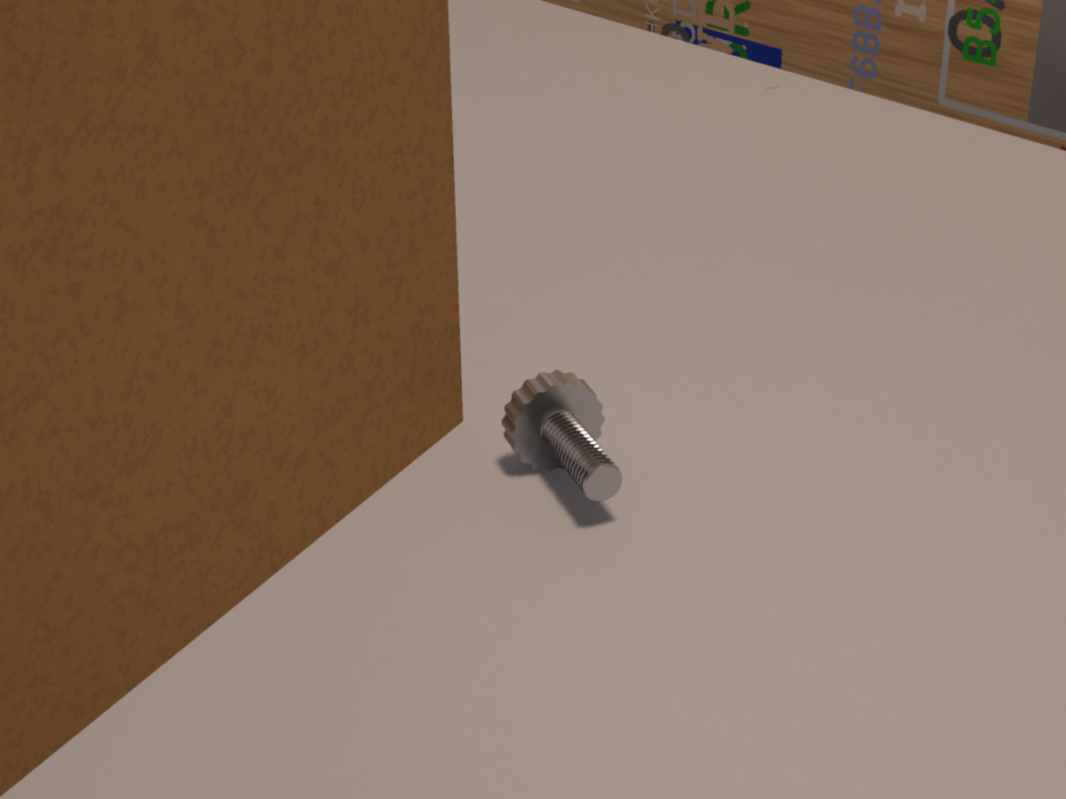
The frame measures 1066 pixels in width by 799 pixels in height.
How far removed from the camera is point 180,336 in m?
0.364

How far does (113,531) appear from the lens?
36.1 centimetres

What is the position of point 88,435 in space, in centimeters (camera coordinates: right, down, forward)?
(-8.3, 0.7, 34.8)

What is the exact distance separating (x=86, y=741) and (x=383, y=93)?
14.9 centimetres

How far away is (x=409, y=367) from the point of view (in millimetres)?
441

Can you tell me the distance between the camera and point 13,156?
0.313 metres

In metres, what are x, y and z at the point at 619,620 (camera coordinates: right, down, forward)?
(0.019, 0.047, 0.398)

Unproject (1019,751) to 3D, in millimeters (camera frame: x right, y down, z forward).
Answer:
(94, 68, 360)

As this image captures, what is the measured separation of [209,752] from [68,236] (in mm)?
105

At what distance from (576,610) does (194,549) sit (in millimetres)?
82

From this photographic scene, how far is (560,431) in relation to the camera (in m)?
0.435

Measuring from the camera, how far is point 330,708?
1.226 feet

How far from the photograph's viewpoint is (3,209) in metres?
0.314

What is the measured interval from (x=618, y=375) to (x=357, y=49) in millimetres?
134

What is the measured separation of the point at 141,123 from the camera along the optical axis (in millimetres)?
338

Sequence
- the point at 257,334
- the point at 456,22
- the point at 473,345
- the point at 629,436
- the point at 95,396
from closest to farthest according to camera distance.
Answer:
the point at 95,396 → the point at 257,334 → the point at 629,436 → the point at 473,345 → the point at 456,22

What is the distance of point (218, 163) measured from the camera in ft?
1.182

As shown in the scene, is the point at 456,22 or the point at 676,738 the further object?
the point at 456,22

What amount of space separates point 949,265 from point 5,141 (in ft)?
1.028

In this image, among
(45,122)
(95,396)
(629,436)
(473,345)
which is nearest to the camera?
(45,122)

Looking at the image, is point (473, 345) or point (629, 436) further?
point (473, 345)

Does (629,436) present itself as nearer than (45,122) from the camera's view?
No

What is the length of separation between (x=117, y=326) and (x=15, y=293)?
2.8 cm
